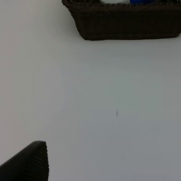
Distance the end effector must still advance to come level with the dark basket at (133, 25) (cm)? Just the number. 41.6
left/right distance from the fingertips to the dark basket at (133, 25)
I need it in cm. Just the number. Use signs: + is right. 3.6
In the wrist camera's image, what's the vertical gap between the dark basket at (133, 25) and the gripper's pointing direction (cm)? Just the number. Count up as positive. 1.4
